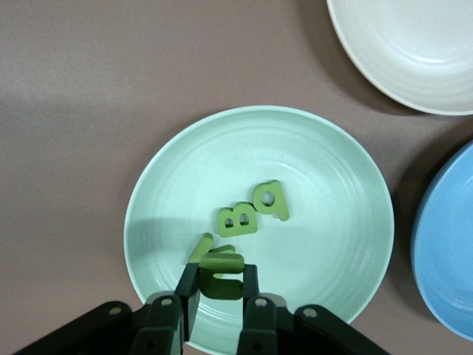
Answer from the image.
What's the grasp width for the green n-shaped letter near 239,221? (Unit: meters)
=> ~0.030 meters.
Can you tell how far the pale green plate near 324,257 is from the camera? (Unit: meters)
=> ~0.236 meters.
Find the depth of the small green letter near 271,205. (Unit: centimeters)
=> ~21.7 centimeters.
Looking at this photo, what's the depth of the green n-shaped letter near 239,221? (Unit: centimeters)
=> ~21.9 centimeters.
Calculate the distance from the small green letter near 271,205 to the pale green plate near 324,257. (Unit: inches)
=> ~2.6 inches.
